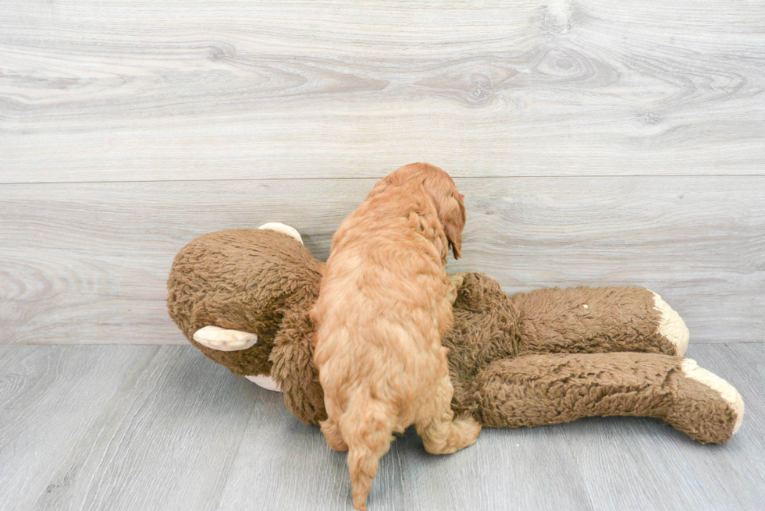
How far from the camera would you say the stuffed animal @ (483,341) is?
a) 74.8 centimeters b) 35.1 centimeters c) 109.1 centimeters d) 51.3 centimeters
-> a
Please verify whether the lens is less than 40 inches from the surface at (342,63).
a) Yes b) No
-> a
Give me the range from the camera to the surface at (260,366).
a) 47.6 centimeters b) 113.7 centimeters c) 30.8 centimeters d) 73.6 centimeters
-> d
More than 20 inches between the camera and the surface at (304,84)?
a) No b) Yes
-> b
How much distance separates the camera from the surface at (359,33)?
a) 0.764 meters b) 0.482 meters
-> a
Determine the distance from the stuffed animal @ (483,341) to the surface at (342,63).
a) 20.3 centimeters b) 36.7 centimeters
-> b
